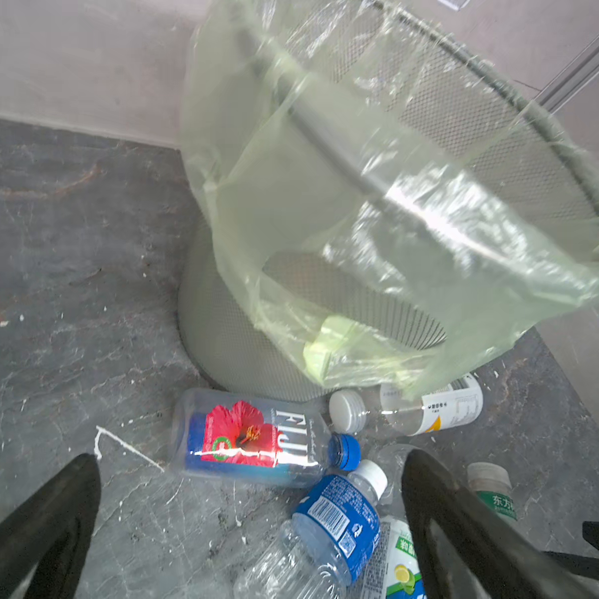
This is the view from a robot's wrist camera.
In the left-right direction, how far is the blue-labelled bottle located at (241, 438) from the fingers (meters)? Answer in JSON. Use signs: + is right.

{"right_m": -0.009}

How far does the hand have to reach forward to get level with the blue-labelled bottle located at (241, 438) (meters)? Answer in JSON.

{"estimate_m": 0.126}

